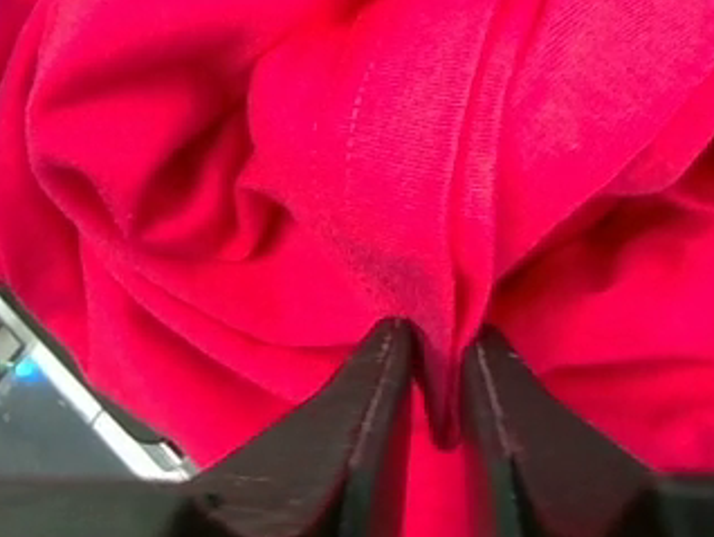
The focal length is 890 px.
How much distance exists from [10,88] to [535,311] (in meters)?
0.11

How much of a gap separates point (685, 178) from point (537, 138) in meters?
0.03

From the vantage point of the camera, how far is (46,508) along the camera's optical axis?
3.5 cm

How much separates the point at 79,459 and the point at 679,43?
178 millimetres

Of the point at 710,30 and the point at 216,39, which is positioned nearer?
the point at 710,30

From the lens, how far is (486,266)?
0.429 feet

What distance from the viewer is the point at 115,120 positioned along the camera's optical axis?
0.508 ft

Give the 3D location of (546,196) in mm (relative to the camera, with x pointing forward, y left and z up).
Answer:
(129, -28, 11)

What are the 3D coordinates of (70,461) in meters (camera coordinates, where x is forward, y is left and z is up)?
(0.232, 0.071, -0.048)

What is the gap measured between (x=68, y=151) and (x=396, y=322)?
0.213ft

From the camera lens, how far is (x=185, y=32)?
0.471 feet

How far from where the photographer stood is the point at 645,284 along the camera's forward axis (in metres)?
0.16

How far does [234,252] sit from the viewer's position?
17.4 centimetres

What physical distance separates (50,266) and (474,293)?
11.0 cm

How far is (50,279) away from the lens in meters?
0.20

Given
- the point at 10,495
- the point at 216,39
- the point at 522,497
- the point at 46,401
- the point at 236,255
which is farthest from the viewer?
the point at 46,401

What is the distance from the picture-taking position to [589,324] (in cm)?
16.2

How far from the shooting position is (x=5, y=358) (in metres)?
0.24

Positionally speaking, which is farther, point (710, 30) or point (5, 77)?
point (5, 77)

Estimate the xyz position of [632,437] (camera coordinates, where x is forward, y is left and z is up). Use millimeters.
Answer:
(169, -53, -33)

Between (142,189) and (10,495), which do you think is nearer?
(10,495)

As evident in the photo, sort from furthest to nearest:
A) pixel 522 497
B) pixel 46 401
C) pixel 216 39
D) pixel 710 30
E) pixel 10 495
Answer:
pixel 46 401 > pixel 216 39 > pixel 710 30 > pixel 522 497 > pixel 10 495

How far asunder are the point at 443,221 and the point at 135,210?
63 mm
